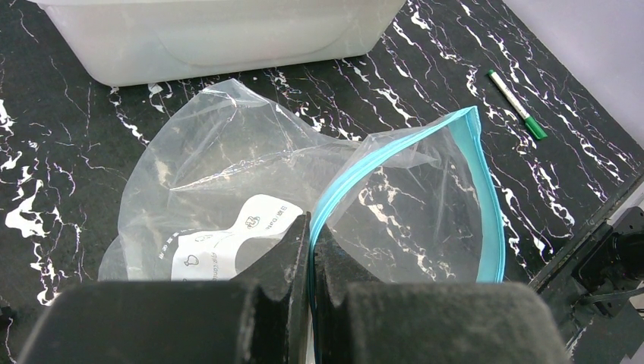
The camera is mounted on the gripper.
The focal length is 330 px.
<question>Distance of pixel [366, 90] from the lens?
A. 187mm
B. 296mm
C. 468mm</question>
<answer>C. 468mm</answer>
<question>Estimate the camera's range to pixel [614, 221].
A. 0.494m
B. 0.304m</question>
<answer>A. 0.494m</answer>
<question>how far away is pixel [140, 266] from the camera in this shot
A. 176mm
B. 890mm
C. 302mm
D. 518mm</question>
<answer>C. 302mm</answer>
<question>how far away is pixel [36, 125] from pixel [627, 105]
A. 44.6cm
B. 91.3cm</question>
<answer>B. 91.3cm</answer>
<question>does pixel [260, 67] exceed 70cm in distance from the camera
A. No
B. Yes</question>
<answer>A. No</answer>
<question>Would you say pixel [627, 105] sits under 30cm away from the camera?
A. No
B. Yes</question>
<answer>A. No</answer>
